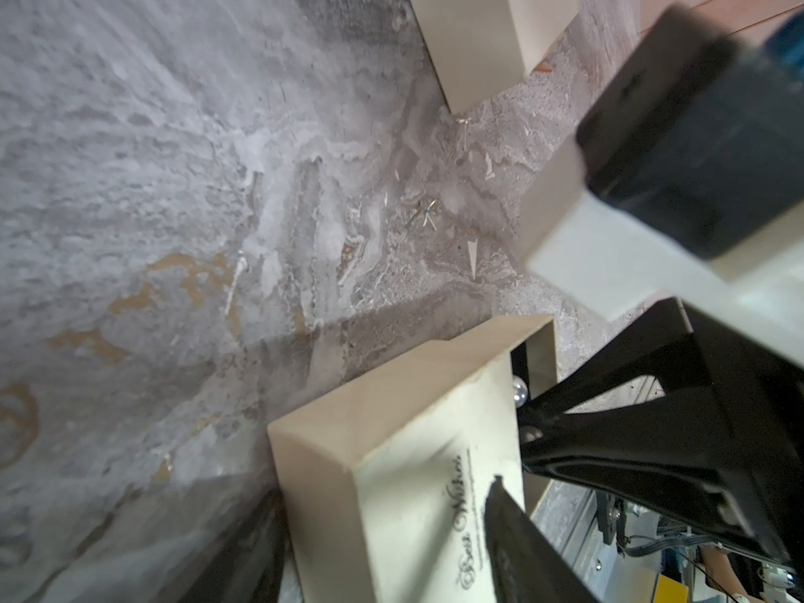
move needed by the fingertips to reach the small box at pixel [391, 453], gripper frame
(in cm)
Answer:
0.1 cm to the right, then 2.7 cm up, then 0.8 cm back
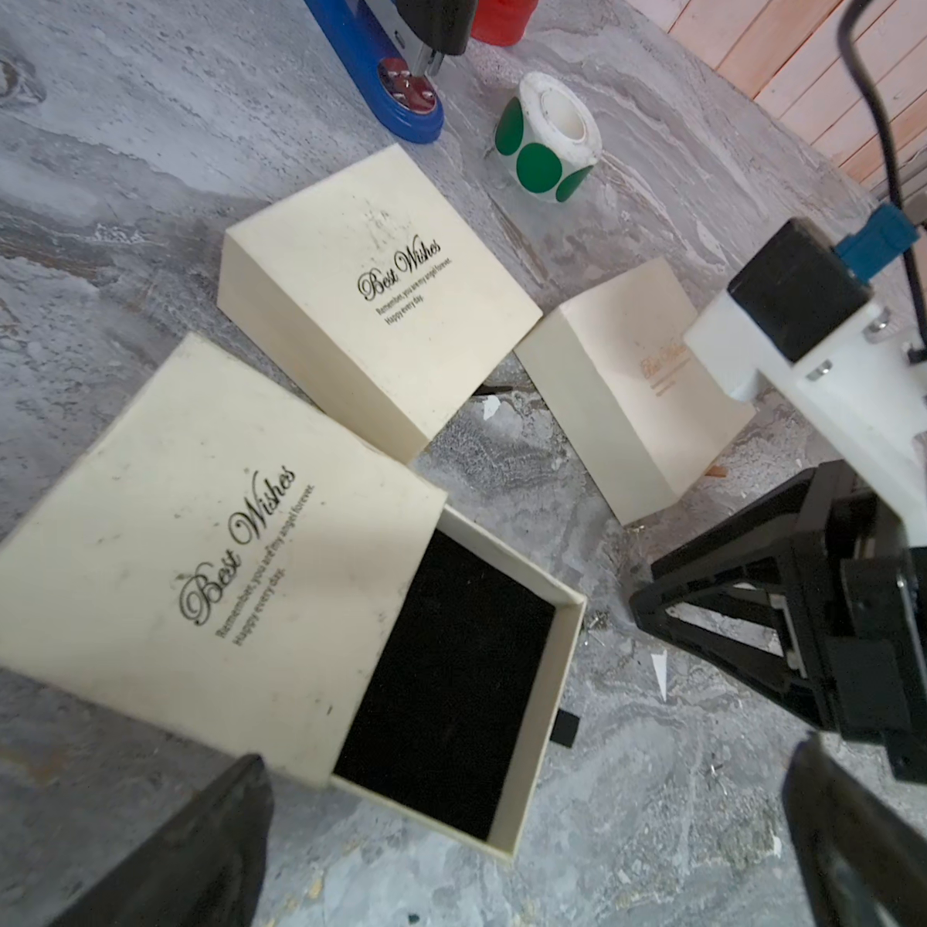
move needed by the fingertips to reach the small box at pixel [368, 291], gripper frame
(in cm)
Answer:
5.0 cm to the left, then 6.2 cm up, then 10.8 cm forward
